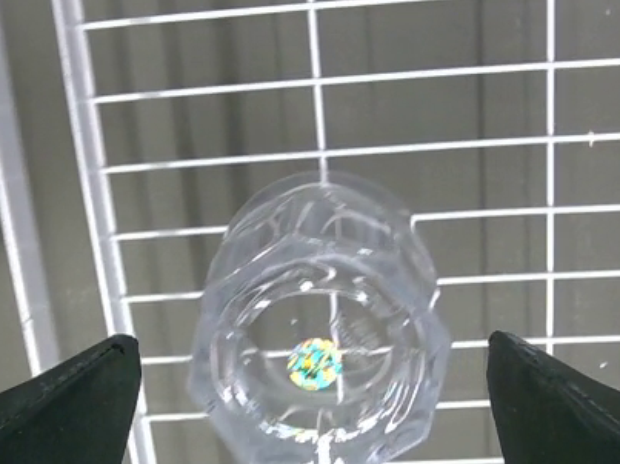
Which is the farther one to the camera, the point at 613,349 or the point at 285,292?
the point at 613,349

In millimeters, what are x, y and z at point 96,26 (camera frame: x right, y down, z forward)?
(-93, -89, 265)

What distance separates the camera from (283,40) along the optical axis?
0.263m

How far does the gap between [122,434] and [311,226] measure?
68 millimetres

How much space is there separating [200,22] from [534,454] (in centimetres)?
22.0

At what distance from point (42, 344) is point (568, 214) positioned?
258 millimetres

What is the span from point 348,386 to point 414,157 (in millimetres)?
143

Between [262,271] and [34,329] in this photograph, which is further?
[34,329]

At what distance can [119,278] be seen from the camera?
0.936 feet

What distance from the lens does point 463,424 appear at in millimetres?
290

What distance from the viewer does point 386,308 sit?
146mm

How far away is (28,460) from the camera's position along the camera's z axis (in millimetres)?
91

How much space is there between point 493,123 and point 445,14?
5.0 centimetres

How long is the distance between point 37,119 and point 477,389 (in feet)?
0.791

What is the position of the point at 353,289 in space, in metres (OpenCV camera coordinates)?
(0.010, 0.014, 0.145)

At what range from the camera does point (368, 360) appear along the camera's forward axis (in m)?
0.148

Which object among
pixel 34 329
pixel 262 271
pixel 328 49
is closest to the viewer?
pixel 262 271

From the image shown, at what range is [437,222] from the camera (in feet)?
0.896

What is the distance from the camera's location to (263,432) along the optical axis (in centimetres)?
15.3

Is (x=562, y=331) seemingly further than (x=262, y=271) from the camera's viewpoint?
Yes

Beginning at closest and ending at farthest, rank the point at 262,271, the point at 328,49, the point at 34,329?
the point at 262,271 → the point at 328,49 → the point at 34,329

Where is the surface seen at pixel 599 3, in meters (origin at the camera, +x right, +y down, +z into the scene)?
(0.120, -0.094, 0.254)

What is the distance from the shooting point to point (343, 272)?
0.144 m
